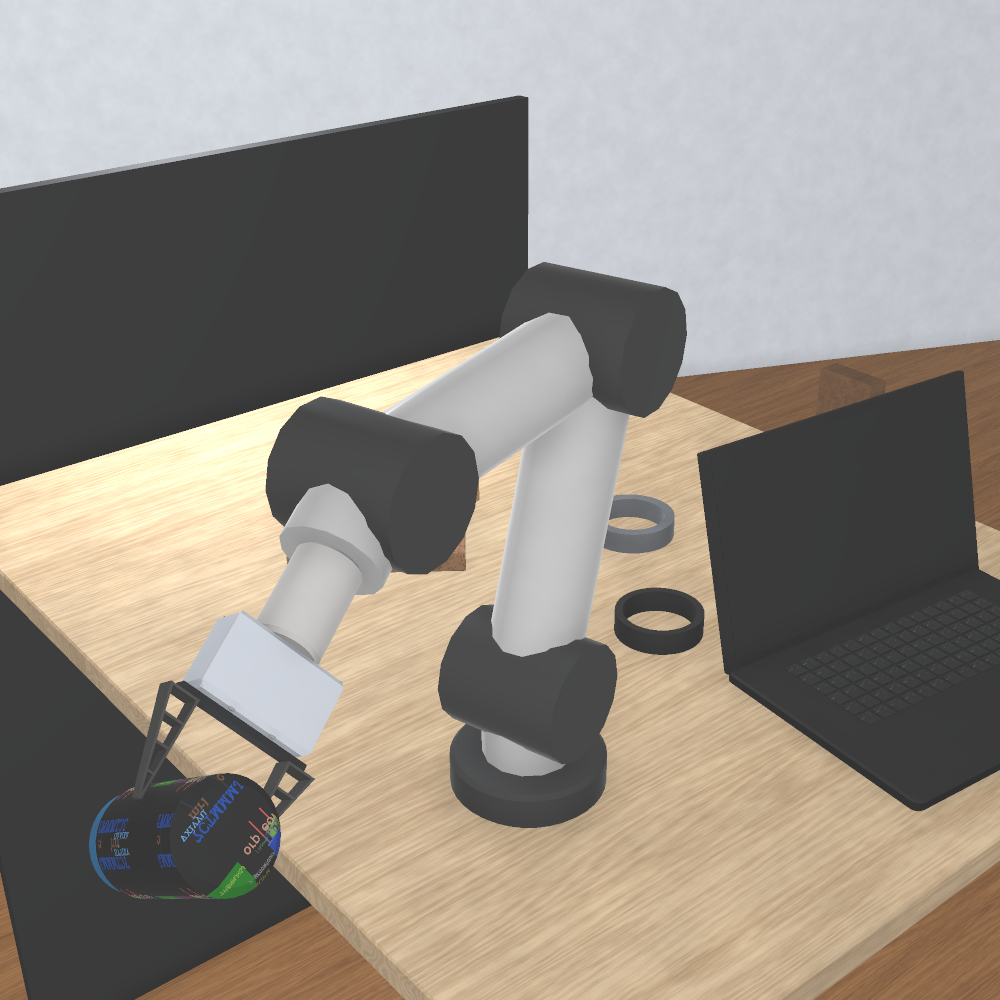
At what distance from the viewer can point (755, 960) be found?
1.072 meters

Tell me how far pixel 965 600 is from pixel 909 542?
8.5 cm

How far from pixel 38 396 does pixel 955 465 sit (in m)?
1.087

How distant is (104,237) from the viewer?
175.7 cm

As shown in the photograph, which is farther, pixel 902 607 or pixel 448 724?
pixel 902 607

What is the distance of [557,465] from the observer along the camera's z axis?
3.736 feet

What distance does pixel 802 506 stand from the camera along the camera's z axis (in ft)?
4.626

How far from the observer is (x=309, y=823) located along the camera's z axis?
1215 mm

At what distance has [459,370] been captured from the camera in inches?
42.15

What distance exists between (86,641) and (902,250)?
140.38 inches

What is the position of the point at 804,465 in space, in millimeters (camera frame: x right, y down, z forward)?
(298, -34, 1404)

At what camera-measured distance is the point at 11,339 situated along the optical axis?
172.8cm

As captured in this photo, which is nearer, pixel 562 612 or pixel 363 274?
pixel 562 612

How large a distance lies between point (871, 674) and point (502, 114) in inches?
42.03

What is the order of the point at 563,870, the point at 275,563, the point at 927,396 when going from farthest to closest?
the point at 275,563
the point at 927,396
the point at 563,870

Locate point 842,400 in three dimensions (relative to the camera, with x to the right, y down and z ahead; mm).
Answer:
(848, -246, 3556)

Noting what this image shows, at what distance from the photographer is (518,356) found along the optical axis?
3.539 feet
